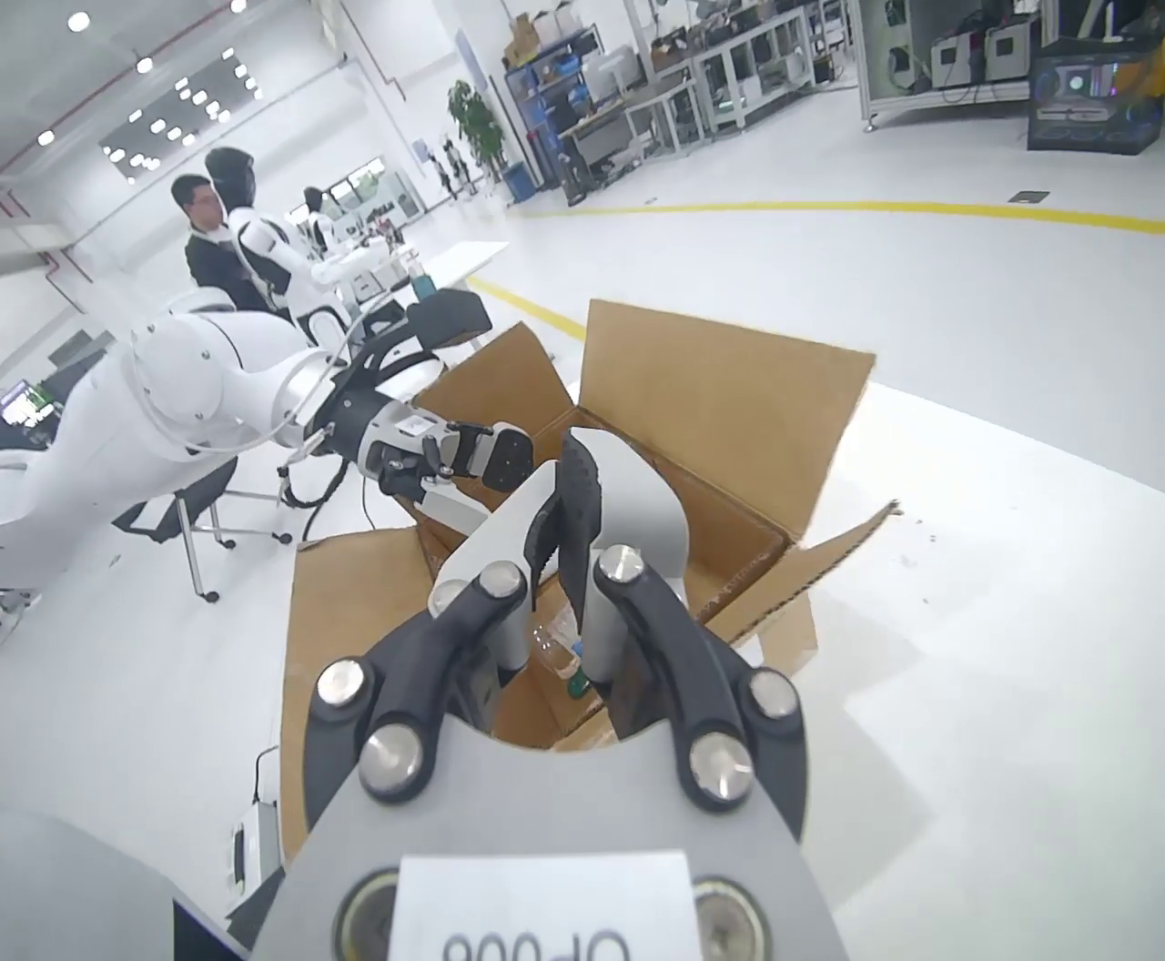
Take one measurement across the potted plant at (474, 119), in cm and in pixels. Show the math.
Real span ≈ 112.9 cm
Edge pixels: (455, 83), (502, 172)
Span in the image = √((502 − 455)² + (172 − 83)²) = 101 px
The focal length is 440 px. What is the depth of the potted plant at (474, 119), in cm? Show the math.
Distance = focal length × real span / span in the image = 440 × 112.9 / 101 = 491.8 cm
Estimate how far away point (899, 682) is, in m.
0.325
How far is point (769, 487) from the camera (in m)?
0.281
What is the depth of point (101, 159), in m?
4.308
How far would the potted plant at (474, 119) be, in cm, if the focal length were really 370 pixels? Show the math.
Distance = focal length × real span / span in the image = 370 × 112.9 / 101 = 413.6 cm
